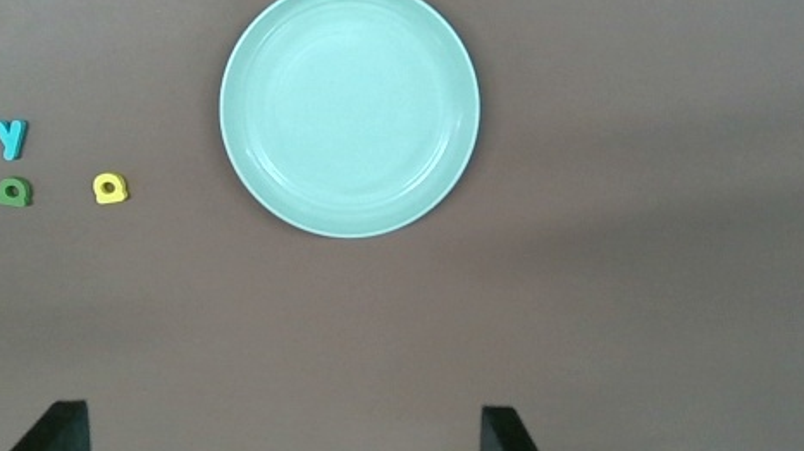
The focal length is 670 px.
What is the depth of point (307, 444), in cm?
60.3
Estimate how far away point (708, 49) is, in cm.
51.0
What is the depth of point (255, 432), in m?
0.602
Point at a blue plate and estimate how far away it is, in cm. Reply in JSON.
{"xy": [348, 93], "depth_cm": 52.6}
